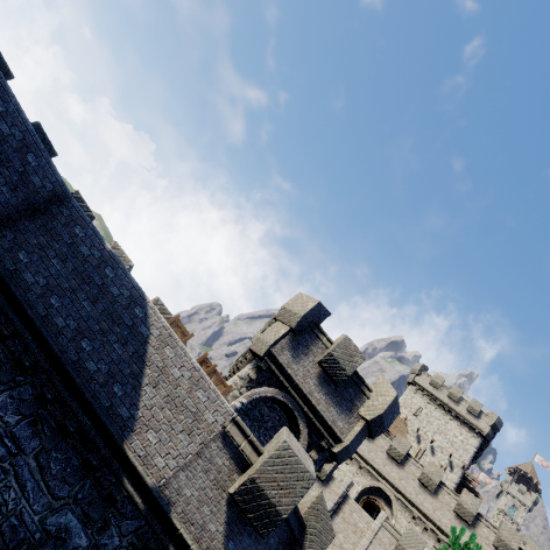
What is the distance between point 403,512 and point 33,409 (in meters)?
28.6

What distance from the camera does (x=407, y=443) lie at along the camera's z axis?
103 feet

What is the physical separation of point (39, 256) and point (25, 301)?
4.23 ft

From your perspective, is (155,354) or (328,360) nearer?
(155,354)

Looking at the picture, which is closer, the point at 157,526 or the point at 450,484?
the point at 157,526

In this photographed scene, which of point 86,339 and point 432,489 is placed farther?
point 432,489

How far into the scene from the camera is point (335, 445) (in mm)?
15601

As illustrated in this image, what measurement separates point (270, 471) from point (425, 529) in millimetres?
25089

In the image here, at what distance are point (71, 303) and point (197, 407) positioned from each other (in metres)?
4.46

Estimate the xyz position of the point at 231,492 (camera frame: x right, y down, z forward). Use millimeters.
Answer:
(-1014, 5378, 9965)

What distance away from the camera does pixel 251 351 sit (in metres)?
16.7

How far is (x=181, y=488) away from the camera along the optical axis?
1006 cm

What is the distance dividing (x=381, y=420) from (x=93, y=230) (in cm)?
1325

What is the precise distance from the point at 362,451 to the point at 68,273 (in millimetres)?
28723

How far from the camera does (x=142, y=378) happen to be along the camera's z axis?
421 inches

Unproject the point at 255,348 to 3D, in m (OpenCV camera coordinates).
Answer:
(-0.72, 3.09, 16.42)

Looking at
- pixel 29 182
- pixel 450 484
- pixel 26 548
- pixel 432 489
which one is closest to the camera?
pixel 26 548

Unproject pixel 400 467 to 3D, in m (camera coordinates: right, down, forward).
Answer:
(10.33, 15.50, 30.77)

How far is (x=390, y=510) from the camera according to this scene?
96.9 ft

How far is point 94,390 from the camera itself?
1032 cm

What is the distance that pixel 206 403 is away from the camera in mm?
10877

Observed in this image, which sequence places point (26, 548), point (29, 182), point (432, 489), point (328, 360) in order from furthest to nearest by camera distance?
point (432, 489) → point (328, 360) → point (29, 182) → point (26, 548)

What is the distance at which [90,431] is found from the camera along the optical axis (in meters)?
10.0
